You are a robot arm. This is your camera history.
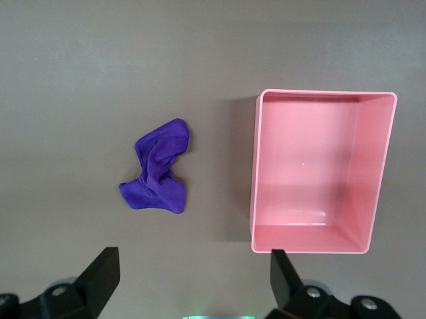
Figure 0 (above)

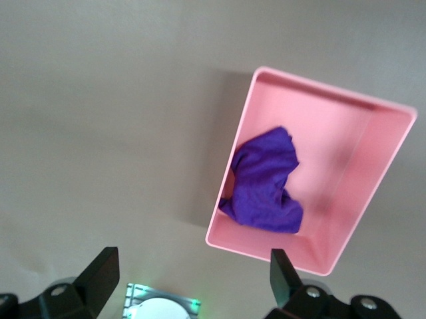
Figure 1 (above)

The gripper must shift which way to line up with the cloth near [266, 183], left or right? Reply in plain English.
Relative to the gripper, the cloth near [266, 183] is on the right.

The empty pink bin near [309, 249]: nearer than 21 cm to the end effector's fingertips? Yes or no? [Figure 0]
no

